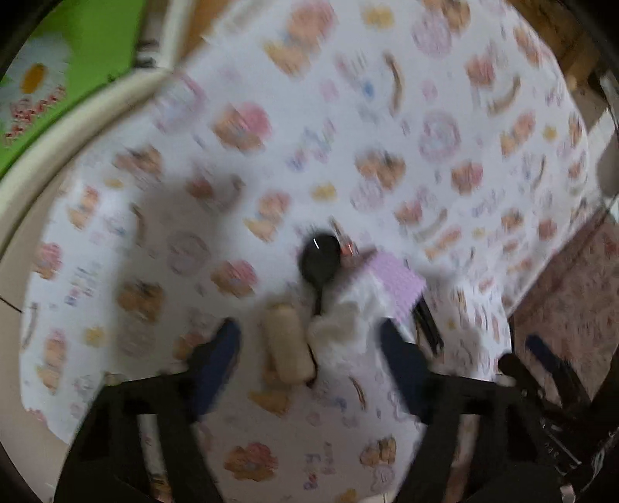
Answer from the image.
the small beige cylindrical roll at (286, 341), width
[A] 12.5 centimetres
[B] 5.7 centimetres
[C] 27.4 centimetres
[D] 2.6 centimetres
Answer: [D]
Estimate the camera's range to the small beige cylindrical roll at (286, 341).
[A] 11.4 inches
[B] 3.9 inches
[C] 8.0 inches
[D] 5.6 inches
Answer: [D]
